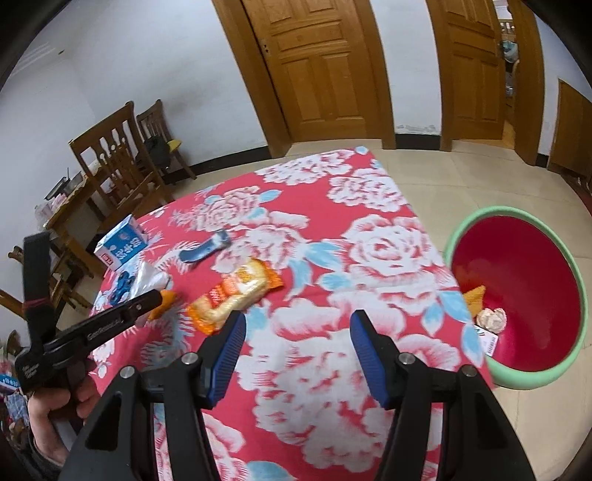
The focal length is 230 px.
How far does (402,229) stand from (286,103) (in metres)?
1.851

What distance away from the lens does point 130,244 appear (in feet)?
1.148

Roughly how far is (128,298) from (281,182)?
28.4 cm

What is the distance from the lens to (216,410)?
0.516ft

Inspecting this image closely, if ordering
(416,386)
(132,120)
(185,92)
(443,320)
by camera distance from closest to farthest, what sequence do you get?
(416,386) < (443,320) < (132,120) < (185,92)

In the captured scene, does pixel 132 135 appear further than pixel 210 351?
Yes

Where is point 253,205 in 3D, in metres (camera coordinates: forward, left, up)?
(0.340, 0.066, 0.080)

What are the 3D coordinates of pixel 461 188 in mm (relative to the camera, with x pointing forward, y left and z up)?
(1006, -944, 396)

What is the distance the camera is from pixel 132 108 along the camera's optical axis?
72.2cm

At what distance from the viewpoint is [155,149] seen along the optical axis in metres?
1.529

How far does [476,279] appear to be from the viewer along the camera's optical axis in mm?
321

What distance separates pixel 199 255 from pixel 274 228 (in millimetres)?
107

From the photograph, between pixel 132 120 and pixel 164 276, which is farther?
pixel 132 120

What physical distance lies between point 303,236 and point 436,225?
35.79 inches

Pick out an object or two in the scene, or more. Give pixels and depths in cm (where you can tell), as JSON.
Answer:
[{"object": "snack packet", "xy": [236, 292], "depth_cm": 21.0}, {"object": "green-rimmed red bin", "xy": [536, 373]}, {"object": "red floral tablecloth", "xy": [369, 259], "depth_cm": 21.7}, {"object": "bag", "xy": [148, 278], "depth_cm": 20.8}]

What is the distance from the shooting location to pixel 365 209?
26.7 centimetres

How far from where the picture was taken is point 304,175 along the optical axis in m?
0.358

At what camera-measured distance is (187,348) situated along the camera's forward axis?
8.10 inches
